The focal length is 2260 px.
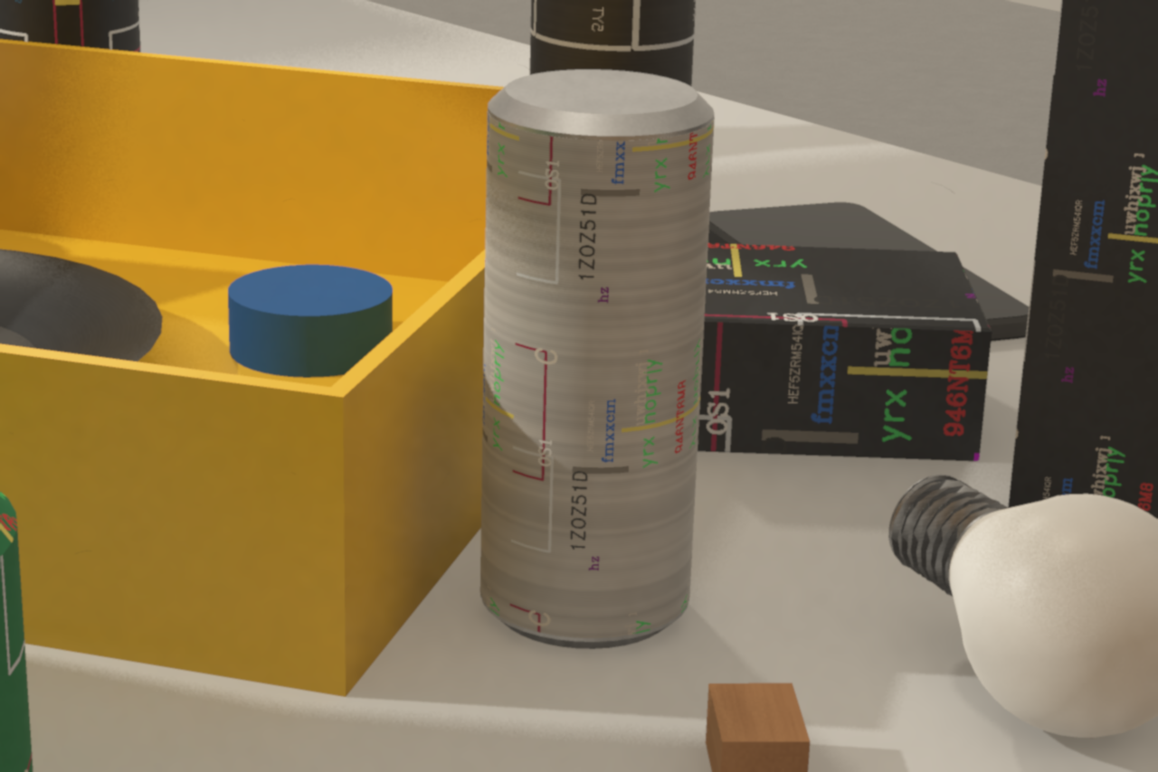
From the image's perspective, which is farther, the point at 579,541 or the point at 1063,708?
the point at 579,541

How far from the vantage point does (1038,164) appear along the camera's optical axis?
14.351 ft

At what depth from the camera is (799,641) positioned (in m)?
0.561

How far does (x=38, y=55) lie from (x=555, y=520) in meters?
0.378

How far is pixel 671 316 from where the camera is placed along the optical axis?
52.6cm

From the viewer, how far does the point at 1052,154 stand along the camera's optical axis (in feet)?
1.763

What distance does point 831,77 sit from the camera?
5039 mm

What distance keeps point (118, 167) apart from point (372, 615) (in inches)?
13.59

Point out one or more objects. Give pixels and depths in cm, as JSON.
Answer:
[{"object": "can", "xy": [593, 353], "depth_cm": 52.2}, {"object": "bulb", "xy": [1045, 599], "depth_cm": 49.3}]

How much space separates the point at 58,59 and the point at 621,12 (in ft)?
0.679

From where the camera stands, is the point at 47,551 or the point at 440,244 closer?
the point at 47,551

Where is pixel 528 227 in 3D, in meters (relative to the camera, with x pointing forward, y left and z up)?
(0.517, 0.011, 0.036)

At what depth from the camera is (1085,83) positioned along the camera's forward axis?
530 mm

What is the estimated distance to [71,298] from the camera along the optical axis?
0.745 meters

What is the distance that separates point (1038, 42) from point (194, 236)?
4.860 metres

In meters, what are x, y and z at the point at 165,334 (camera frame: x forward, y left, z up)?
(0.750, 0.137, 0.017)

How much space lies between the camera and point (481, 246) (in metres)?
0.803

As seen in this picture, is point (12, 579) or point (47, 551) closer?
point (12, 579)
